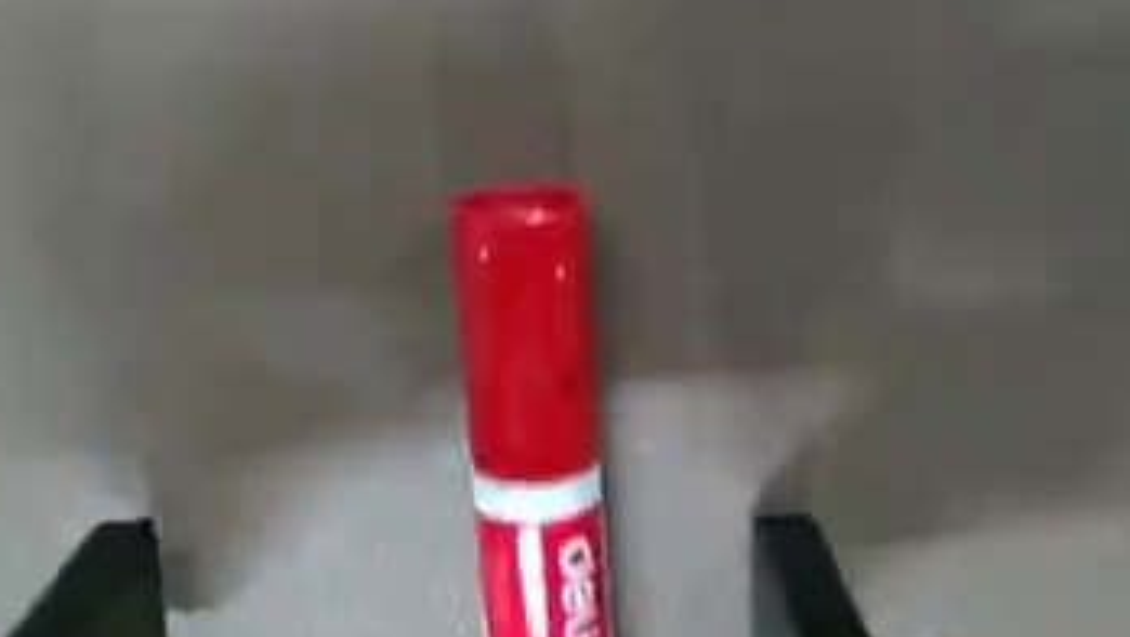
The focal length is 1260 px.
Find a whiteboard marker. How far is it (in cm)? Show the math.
Location: (521, 290)
Opposite edges: (482, 566), (605, 557)
Size in the image = √((605 − 482)² + (566 − 557)²) = 123 px
Physical size ≈ 1.4 cm
Distance = focal length × physical size ÷ size in the image = 1260 × 1.4 ÷ 123 = 14.3 cm
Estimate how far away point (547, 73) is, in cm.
14.1
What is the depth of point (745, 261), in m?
0.141
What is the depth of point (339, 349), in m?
0.146
